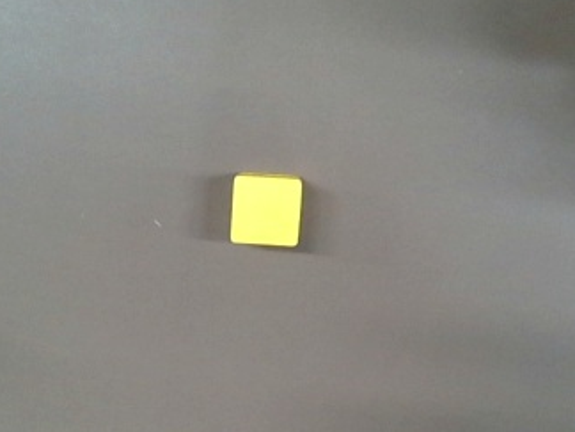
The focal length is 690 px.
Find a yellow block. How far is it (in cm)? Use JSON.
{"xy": [263, 200], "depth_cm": 50.2}
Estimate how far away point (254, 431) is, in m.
0.591
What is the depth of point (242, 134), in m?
0.537
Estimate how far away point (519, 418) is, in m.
0.580
